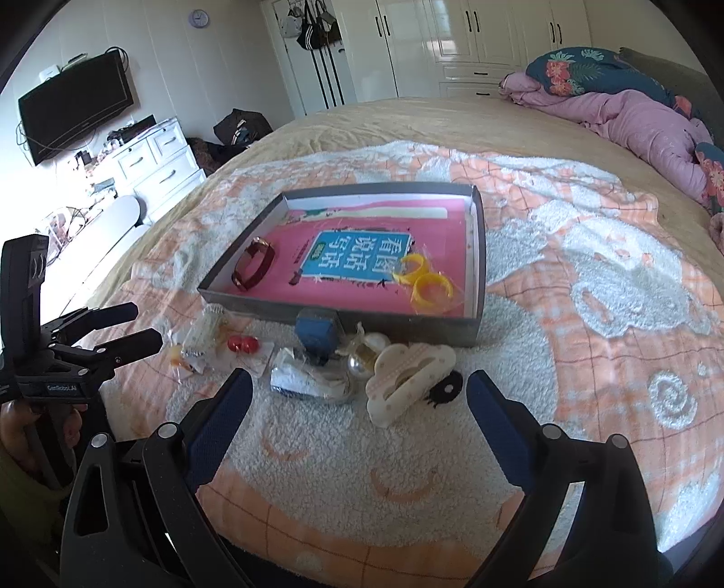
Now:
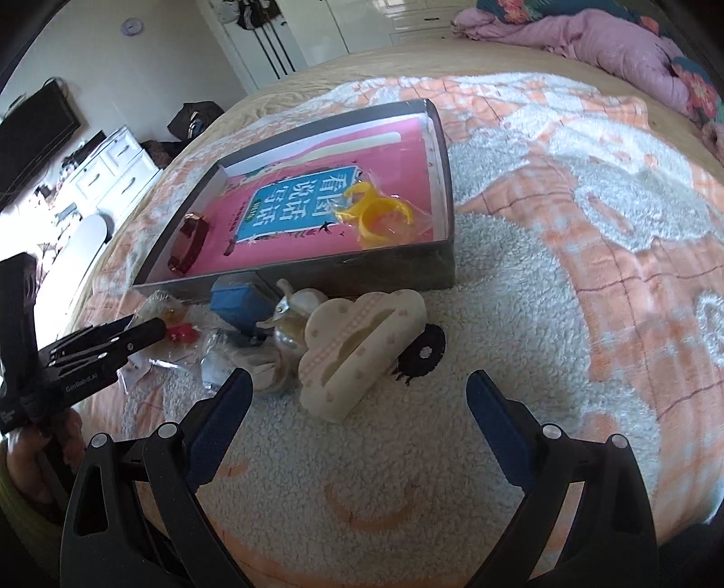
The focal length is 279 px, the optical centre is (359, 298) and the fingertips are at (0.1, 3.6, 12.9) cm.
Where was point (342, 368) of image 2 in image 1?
[399, 390]
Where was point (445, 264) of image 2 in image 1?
[472, 332]
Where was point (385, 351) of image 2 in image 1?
[426, 384]
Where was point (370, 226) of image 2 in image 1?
[421, 293]
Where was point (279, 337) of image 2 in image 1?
[352, 362]
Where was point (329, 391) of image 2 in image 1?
[389, 403]
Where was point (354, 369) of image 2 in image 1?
[407, 392]
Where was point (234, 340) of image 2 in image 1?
[309, 359]
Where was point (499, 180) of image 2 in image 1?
[518, 271]
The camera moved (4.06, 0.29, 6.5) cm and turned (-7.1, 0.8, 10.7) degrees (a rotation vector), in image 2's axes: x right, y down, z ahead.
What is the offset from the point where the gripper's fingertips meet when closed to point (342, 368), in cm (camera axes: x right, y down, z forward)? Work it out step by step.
Match in image 1: (399, 390)
Lens distortion: small
Without the rotation = (399, 390) rotated by (7.1, -0.8, -10.7) degrees = (407, 345)
Parallax in x = 407 - 342 = 65 px
Pixels from centre = 407 - 359 = 48 px
Depth = (focal length * move right - pixels from centre * move ahead) / parallax = (279 * 4.06 - 48 * 6.5) / 65 = (1132.74 - 312) / 65 = 820.74 / 65 = 12.6 cm
Right of the camera = (x - centre x) * depth / focal length = (342 - 359) * 12.6 / 279 = -0.8 cm
Down from the camera = (y - centre y) * depth / focal length = (368 - 298) * 12.6 / 279 = 3.2 cm
Offset = (right, down, depth) - fingertips = (-0.8, 3.2, 12.6) - (0.1, 3.6, 12.9) = (-0.9, -0.4, -0.3) cm
Between the fingers? yes
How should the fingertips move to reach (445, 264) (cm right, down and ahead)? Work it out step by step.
Match in image 1: (472, 332)
Lens distortion: too large to triangulate
Depth by eye ≈ 13.7 cm
Right of the camera ≈ 4.4 cm
Down from the camera ≈ -1.7 cm
Offset = (right, down, depth) - fingertips = (4.4, -1.7, 13.7) - (0.1, 3.6, 12.9) = (4.3, -5.3, 0.8) cm
Between the fingers? no
